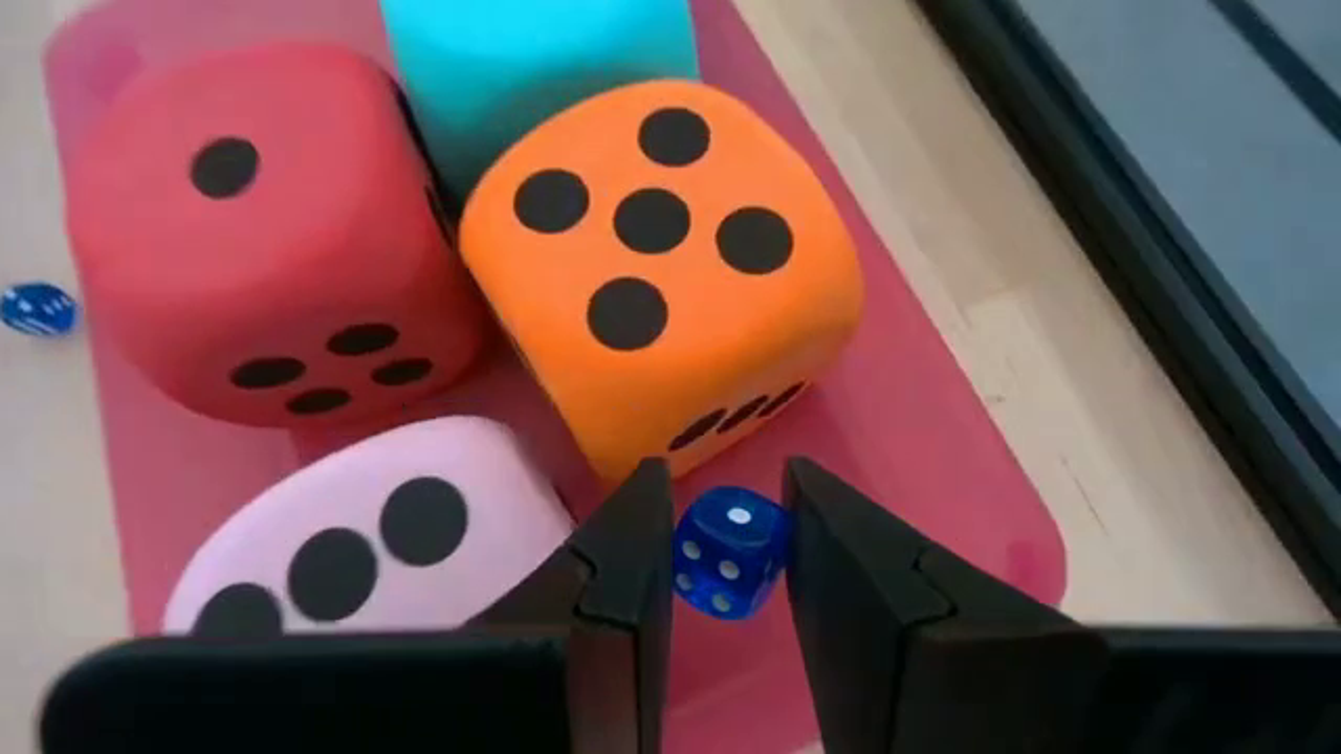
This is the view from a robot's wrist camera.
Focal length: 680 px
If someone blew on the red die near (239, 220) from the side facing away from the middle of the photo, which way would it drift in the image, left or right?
right
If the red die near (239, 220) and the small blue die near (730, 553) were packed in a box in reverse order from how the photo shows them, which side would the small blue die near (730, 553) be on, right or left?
left
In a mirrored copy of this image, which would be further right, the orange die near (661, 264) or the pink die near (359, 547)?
the pink die
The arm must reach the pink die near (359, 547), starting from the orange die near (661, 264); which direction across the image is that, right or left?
left
